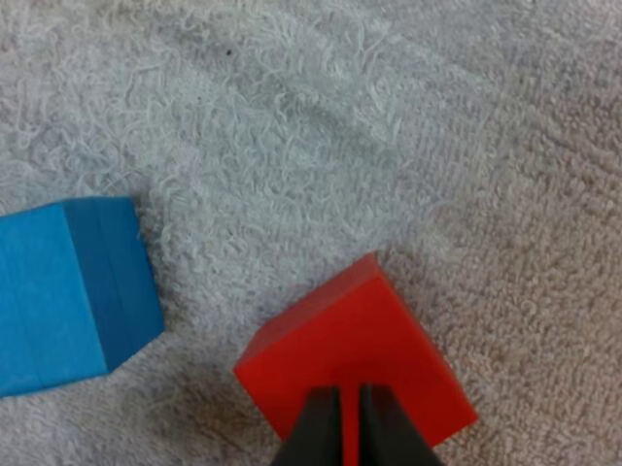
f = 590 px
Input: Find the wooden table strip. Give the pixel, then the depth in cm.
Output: Can't see any wooden table strip.
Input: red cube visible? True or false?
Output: True.
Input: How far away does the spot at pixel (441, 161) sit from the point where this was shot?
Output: ~15.9 cm.
